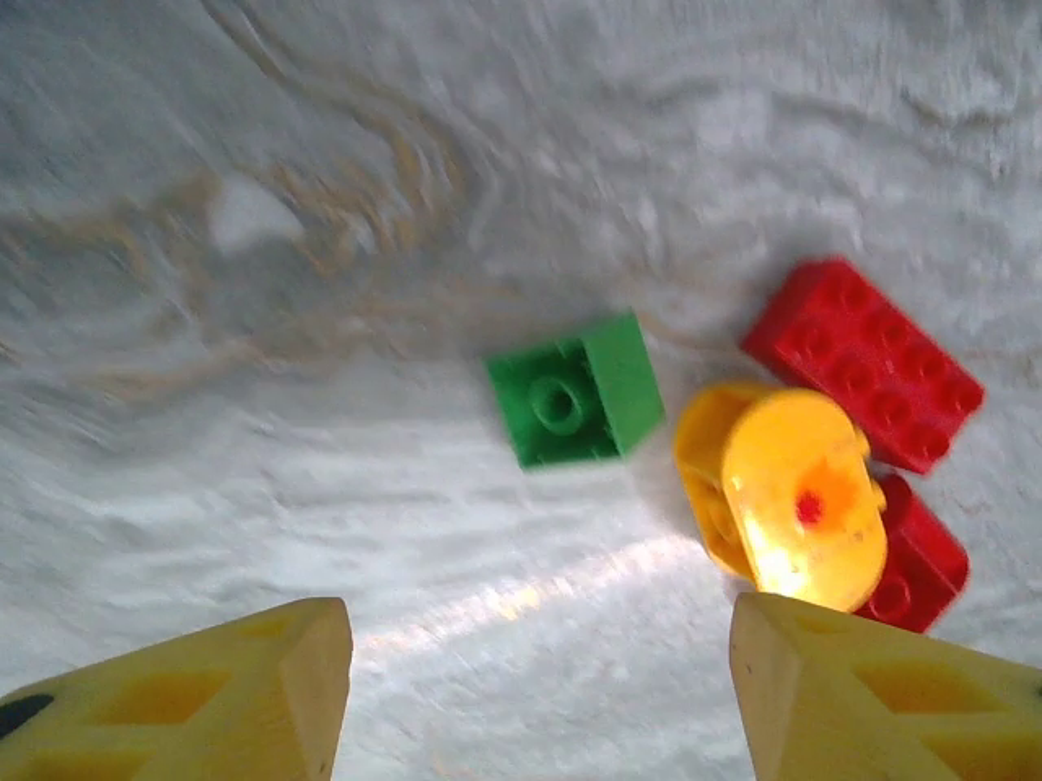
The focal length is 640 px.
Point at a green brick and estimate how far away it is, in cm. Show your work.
Pixel: (577, 397)
Opposite edges: (506, 423), (653, 374)
Span in the image = √((653 - 506)² + (423 - 374)²) = 155 px
True span ≈ 4.0 cm
Depth = focal length × true span / span in the image = 640 × 4.0 / 155 = 16.5 cm
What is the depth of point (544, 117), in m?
0.170
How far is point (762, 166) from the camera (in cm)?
18.2
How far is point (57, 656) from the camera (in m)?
0.163
